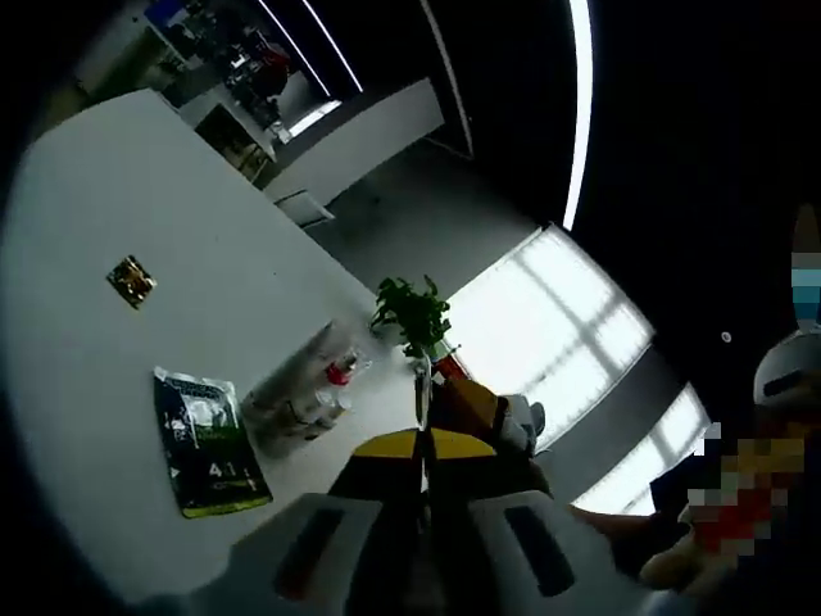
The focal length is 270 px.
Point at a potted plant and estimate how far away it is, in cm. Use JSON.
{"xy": [414, 315], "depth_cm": 110.0}
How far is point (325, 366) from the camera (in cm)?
29.3
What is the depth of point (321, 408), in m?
0.26
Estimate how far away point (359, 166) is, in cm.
278.6
